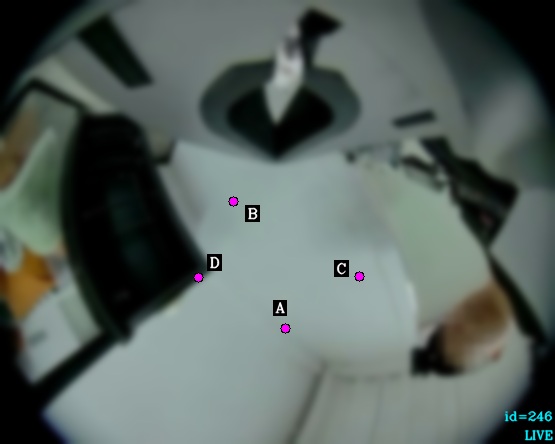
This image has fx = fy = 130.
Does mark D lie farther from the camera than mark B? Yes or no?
no
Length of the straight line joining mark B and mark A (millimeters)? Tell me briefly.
Estimated: 1130 mm.
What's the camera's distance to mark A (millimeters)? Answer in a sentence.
Its depth is about 978 mm.
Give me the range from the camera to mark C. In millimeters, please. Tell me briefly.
Approximately 585 mm.
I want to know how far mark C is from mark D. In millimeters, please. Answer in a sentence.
They're about 727 mm apart.
